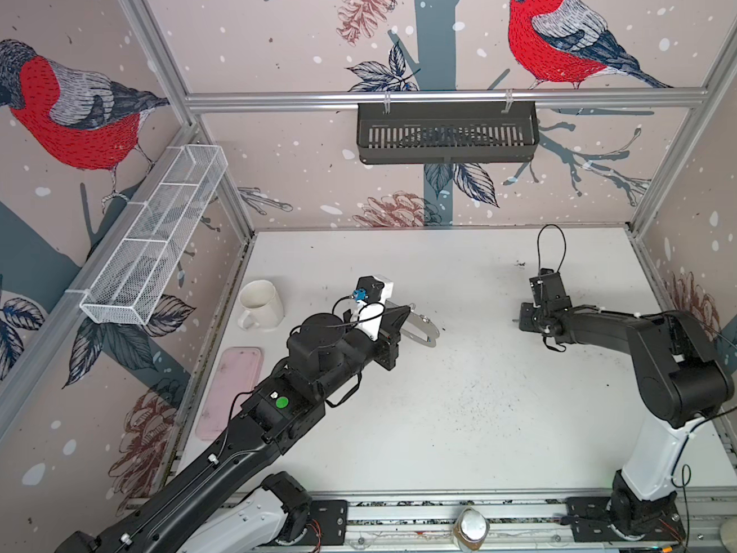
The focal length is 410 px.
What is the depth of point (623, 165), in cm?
112.0
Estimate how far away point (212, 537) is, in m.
0.538
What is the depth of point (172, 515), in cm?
42.7
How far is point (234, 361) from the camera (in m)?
0.947
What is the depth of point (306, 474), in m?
0.819
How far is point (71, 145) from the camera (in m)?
0.689
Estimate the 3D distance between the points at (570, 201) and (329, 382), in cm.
94.7
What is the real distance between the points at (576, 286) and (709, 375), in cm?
59.1
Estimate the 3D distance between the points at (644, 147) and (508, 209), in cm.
39.1
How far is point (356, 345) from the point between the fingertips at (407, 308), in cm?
13.1
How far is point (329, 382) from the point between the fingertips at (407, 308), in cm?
19.4
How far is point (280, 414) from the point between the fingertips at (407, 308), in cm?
26.9
